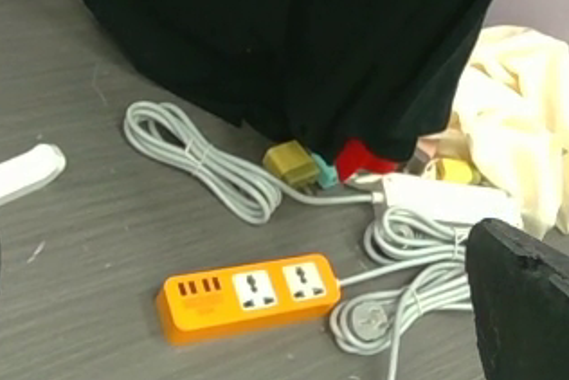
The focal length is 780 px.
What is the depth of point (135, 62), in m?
0.797
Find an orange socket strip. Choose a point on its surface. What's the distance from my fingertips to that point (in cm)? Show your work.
Where the fingertips would meet: at (229, 221), depth ≈ 14.9 cm
Orange socket strip: at (245, 298), depth ≈ 66.2 cm
Ahead = object depth - fingertip depth = 66.2 - 14.9 = 51.3 cm
Right of the fingertips ≈ 0.5 cm
Down from the fingertips ≈ 12.7 cm
Total distance = √(ahead² + right² + down²) = √(51.3² + 0.5² + 12.7²) = 52.9 cm
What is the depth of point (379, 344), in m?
0.707
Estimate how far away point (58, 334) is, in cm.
62.4
